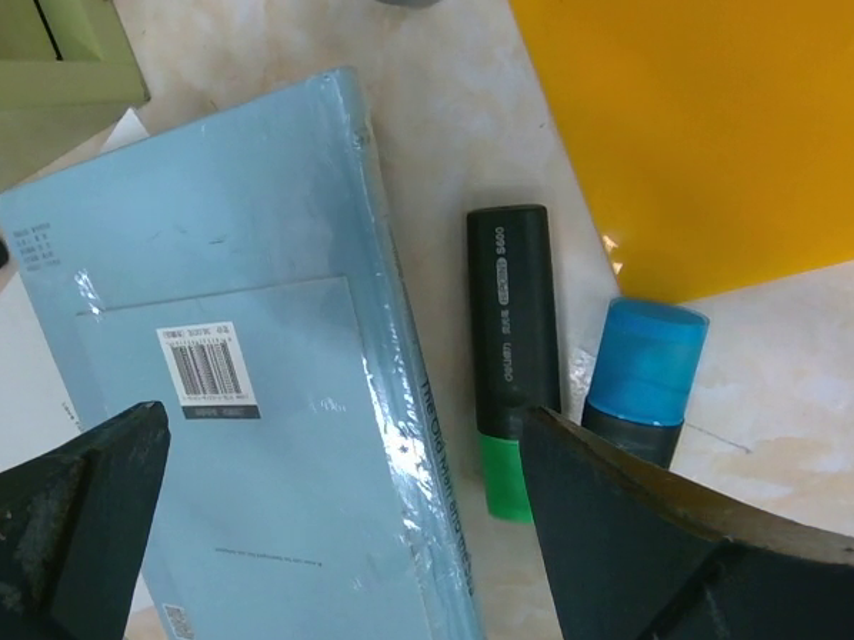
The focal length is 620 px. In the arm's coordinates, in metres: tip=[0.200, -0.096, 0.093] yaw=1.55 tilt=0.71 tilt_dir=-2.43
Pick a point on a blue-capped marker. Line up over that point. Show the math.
Blue-capped marker: pixel (637, 372)
Spot straight below the gripper: (381, 387)
Gap right in the picture ~ 0.060 m
Gap up in the picture ~ 0.001 m
Picture right, in the arm's axes = (cos(yaw), sin(yaw)) = (cos(1.55), sin(1.55)) = (0.021, 1.000)
Picture up, in the arm's axes = (-sin(yaw), cos(yaw)) = (-1.000, 0.021)
Move = gap right * picture right + gap up * picture up = 0.060 * (0.021, 1.000) + 0.001 * (-1.000, 0.021) = (0.000, 0.060) m
Goal = tip + move = (0.200, -0.096) + (0.000, 0.060) = (0.200, -0.036) m
Length of the move = sqrt(0.000**2 + 0.060**2) = 0.060 m
Lined up already (within 0.02 m)? 0.060 >= 0.02, so no
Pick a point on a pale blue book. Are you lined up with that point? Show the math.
Pale blue book: pixel (266, 415)
Spot straight below the gripper: (381, 387)
Gap right in the picture ~ -0.038 m
Gap up in the picture ~ -0.018 m
Picture right, in the arm's axes = (cos(yaw), sin(yaw)) = (cos(1.55), sin(1.55)) = (0.021, 1.000)
Picture up, in the arm's axes = (-sin(yaw), cos(yaw)) = (-1.000, 0.021)
Move = gap right * picture right + gap up * picture up = -0.038 * (0.021, 1.000) + (-0.018) * (-1.000, 0.021) = (0.017, -0.038) m
Goal = tip + move = (0.200, -0.096) + (0.017, -0.038) = (0.217, -0.134) m
Length of the move = sqrt(0.017**2 + (-0.038)**2) = 0.042 m
Lined up (within 0.02 m)? 0.042 >= 0.02, so no
